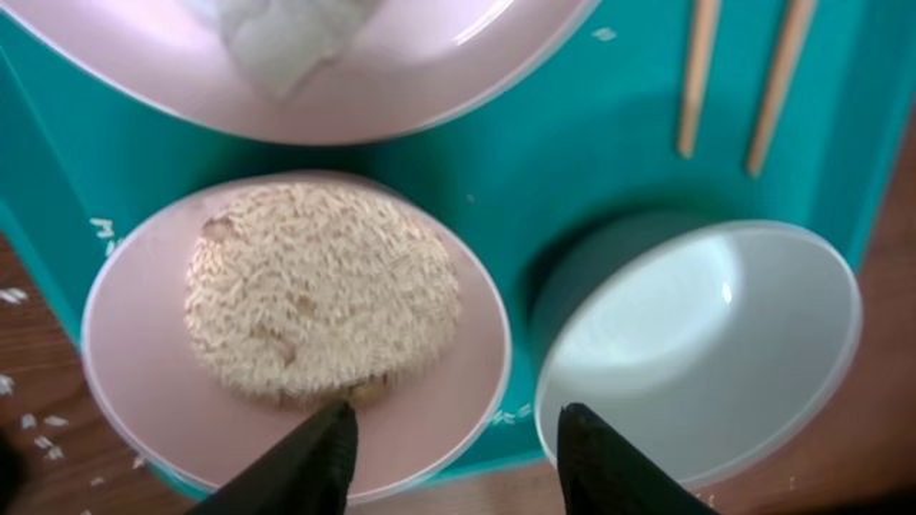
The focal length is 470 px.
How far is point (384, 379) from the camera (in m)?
0.185
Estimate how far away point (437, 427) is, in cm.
17.1
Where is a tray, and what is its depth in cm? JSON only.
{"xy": [558, 158], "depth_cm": 16.9}
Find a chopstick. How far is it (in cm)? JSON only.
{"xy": [767, 106], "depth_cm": 16.8}
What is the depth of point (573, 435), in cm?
8.6
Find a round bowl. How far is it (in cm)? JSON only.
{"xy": [697, 331], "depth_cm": 21.0}
